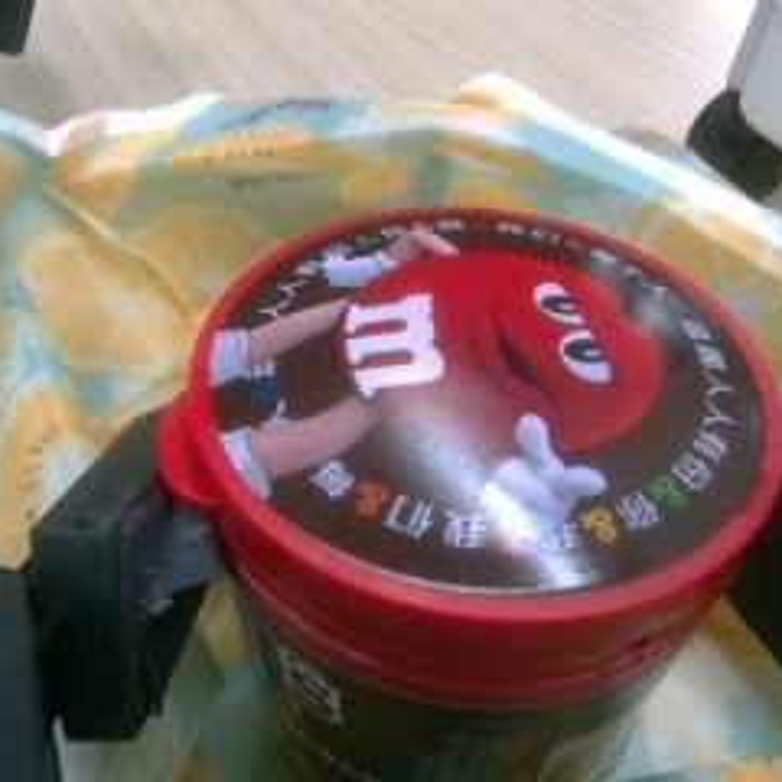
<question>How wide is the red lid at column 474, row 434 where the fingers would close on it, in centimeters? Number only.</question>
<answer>6.0</answer>
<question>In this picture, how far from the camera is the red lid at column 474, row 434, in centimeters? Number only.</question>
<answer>6.9</answer>
